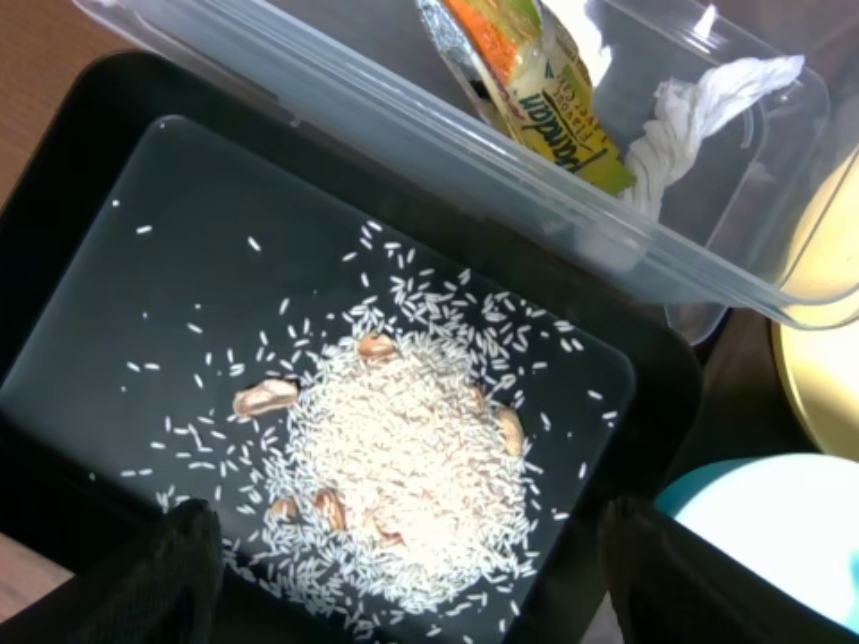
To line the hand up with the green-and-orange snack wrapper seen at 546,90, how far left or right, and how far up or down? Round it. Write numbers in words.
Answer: six centimetres to the right; five centimetres up
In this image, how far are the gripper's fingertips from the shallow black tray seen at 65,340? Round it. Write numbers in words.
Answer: twenty-two centimetres
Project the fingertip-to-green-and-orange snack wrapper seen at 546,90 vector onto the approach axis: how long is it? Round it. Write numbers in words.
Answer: nineteen centimetres
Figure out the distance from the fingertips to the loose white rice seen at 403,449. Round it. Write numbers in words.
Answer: fifteen centimetres
